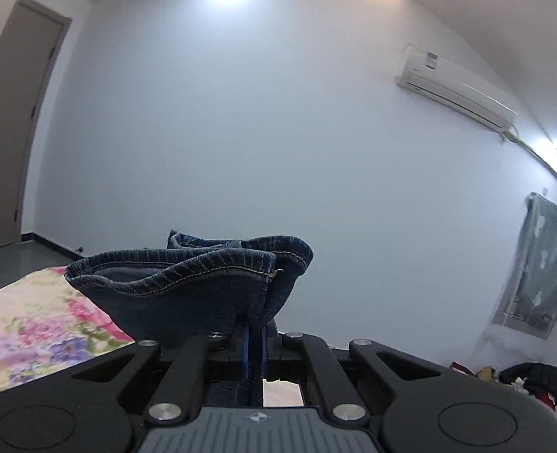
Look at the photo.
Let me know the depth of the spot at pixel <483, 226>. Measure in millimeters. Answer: 1829 millimeters
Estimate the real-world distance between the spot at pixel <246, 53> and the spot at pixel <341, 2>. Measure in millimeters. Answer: 788 millimeters
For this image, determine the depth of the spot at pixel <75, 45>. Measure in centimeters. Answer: 197.6 centimeters
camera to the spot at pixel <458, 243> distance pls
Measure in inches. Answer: 73.0 inches
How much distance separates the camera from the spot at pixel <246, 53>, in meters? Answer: 1.866 meters
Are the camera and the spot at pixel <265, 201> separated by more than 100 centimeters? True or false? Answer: True
